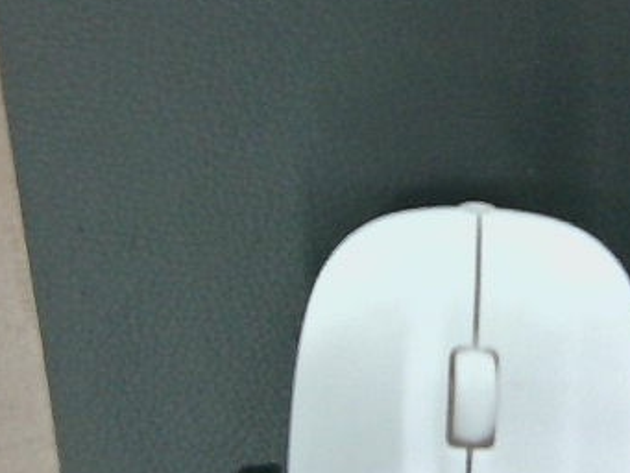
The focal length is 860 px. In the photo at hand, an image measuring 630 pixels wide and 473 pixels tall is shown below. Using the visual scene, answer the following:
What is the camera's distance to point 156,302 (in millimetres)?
163

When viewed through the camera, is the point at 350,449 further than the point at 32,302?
No

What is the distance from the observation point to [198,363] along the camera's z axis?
0.541ft

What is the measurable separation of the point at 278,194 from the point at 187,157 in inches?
0.68

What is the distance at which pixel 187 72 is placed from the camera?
15.1cm

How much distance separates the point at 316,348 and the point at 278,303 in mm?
24

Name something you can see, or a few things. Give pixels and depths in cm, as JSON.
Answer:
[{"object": "mouse", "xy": [468, 396], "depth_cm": 13.4}, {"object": "mat", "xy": [170, 213], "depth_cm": 15.8}]

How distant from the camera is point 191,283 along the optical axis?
0.528 ft

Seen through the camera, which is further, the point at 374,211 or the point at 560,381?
the point at 374,211

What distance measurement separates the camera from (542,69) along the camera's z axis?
0.467 feet

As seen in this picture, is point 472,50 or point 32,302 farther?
point 32,302

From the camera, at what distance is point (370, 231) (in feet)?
0.456

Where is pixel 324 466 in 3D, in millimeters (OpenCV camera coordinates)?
(2, 36, 137)

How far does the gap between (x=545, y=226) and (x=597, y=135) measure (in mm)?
21

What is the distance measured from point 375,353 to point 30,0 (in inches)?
3.31

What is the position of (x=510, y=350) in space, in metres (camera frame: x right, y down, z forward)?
(0.031, 0.018, 0.133)

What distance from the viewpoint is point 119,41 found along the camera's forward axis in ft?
0.494

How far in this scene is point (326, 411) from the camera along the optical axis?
0.137 m
